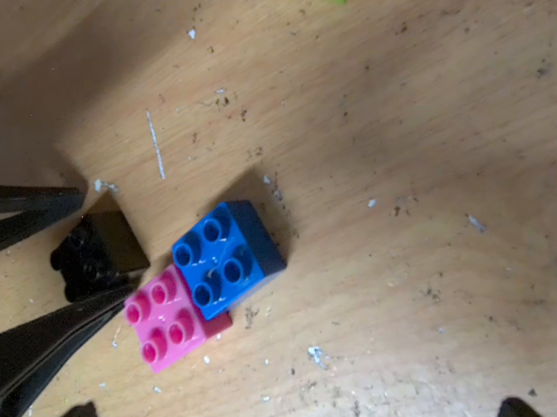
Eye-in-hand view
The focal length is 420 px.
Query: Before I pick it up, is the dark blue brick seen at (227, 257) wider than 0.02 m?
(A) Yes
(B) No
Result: A
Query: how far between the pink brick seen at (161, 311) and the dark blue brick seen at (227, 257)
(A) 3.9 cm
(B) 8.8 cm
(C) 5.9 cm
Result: A
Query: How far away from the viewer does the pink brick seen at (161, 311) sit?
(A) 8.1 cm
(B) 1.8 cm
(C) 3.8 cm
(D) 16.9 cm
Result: D
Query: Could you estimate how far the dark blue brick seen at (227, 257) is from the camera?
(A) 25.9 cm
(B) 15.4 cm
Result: B
